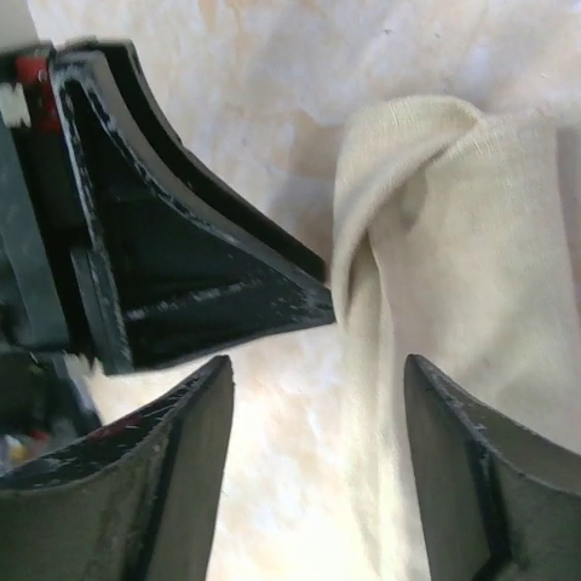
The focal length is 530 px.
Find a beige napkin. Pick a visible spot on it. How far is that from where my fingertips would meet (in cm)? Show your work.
Where the fingertips would meet: at (318, 366), depth ≈ 14.9 cm
Beige napkin: at (450, 260), depth ≈ 19.5 cm
Ahead = object depth - fingertip depth = 19.5 - 14.9 = 4.6 cm
Right of the fingertips ≈ 4.8 cm
Down from the fingertips ≈ -3.3 cm
Total distance = √(ahead² + right² + down²) = √(4.6² + 4.8² + (-3.3)²) = 7.4 cm
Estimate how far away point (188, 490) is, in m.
0.100
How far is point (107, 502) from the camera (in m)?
0.063
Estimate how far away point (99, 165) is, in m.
0.150
